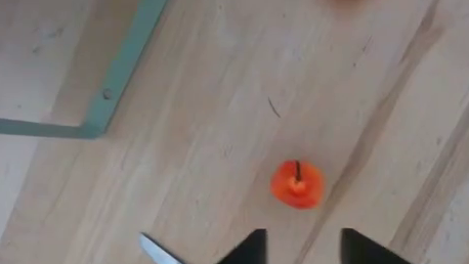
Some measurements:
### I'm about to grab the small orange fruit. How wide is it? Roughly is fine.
About 32mm across.

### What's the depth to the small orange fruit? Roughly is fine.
Around 185mm.

